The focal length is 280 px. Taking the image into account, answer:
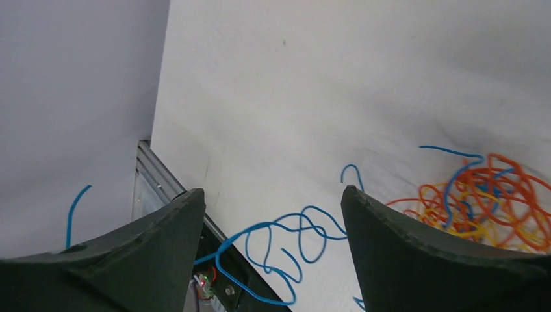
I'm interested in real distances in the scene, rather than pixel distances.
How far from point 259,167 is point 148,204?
39.8cm

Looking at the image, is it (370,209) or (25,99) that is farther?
(25,99)

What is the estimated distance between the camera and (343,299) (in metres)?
0.271

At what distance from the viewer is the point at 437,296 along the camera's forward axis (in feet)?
0.202

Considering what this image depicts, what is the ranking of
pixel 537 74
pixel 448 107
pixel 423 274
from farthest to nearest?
pixel 448 107
pixel 537 74
pixel 423 274

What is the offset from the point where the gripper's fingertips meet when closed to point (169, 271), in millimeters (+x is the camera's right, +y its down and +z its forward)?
(-35, 24, -51)

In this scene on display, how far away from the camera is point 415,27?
208 mm

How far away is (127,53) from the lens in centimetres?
52.4

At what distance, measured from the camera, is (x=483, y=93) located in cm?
18.2

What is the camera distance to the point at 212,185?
42.5 cm

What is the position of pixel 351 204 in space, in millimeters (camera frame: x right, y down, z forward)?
(37, 23, 128)

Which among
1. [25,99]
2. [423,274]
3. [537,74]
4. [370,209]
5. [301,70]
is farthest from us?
[25,99]

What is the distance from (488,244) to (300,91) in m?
0.204

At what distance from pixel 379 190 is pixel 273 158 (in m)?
0.131

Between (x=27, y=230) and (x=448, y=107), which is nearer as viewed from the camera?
(x=448, y=107)

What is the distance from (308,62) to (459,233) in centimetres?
19.8

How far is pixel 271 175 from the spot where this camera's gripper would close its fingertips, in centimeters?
18.3

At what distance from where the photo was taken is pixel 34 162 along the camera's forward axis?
516 mm

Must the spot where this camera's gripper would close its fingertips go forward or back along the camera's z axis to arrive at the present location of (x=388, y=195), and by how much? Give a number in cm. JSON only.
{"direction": "forward", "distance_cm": 8.3}

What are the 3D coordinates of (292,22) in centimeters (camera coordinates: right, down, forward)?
(2.1, -13.9, 29.2)

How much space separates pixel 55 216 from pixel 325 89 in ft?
2.101

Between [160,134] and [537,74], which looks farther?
[160,134]

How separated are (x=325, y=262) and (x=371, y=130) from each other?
0.465 feet

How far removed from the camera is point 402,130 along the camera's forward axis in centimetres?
22.1

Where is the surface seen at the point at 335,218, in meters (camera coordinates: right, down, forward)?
(0.062, 0.062, 0.271)

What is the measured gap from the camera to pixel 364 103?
24.2 cm

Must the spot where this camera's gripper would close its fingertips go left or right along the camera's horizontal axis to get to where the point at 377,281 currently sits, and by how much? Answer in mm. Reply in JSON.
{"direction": "right", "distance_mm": 39}
